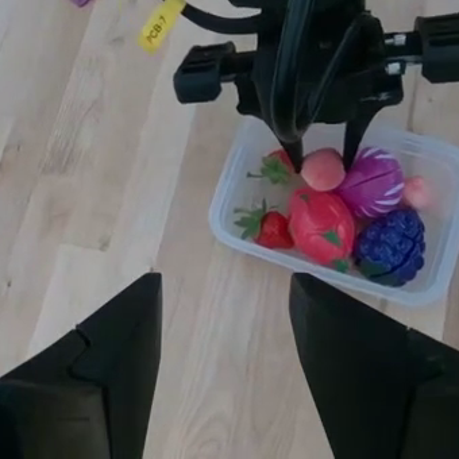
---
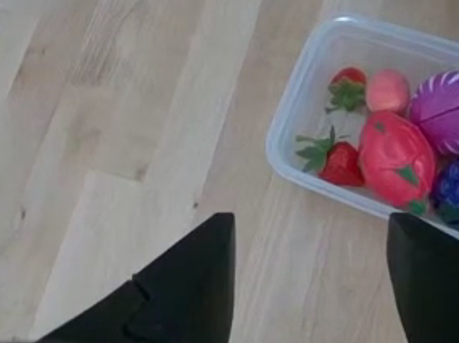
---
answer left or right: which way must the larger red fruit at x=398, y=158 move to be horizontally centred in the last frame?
Left
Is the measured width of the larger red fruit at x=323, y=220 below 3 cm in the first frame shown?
No
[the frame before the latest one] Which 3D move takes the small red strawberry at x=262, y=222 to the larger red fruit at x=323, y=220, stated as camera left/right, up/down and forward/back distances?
3.8 cm to the right / 0.1 cm up / 3.6 cm back
